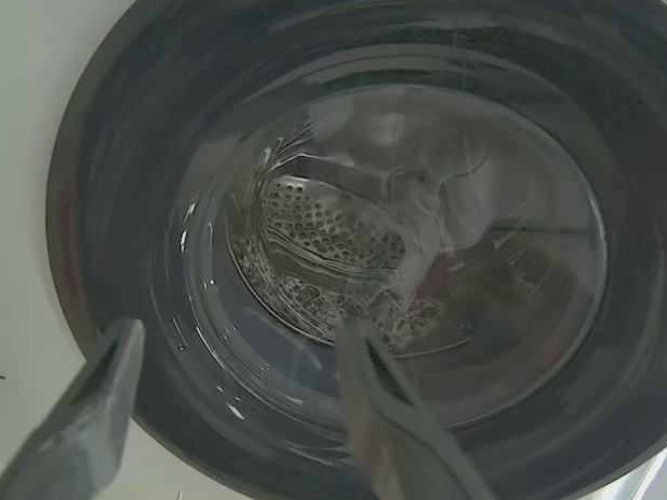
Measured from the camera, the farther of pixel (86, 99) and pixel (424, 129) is pixel (424, 129).
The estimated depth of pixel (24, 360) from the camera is 472 mm.
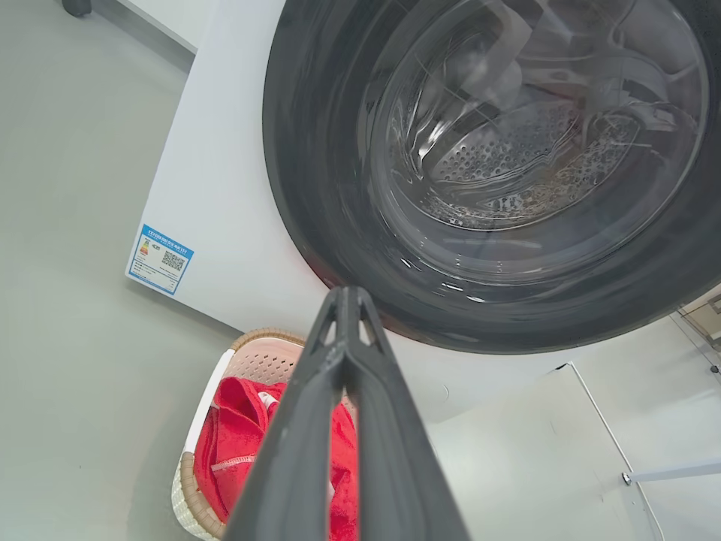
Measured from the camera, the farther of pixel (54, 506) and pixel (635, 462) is pixel (635, 462).
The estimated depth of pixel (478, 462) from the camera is 770 mm.
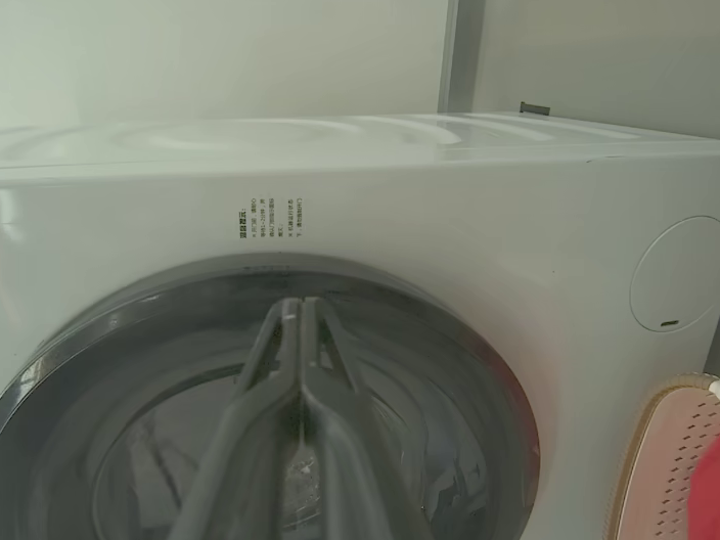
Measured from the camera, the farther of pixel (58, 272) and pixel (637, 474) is pixel (637, 474).
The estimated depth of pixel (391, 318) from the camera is 393 mm.
